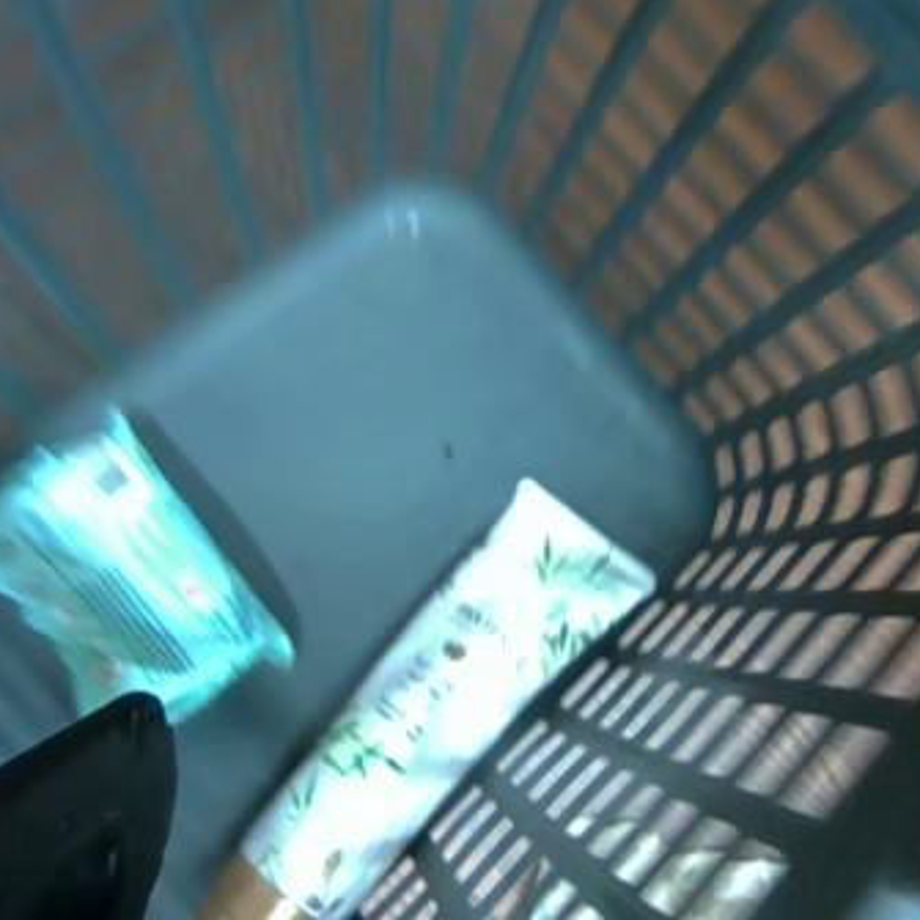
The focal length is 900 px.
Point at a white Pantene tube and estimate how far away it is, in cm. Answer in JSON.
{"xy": [539, 591], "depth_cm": 36.9}
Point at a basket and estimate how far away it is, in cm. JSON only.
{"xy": [715, 229], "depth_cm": 33.0}
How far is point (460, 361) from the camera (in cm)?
41.7
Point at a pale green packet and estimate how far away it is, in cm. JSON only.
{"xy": [81, 539], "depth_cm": 34.1}
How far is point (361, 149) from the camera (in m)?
0.375
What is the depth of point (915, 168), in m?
0.254
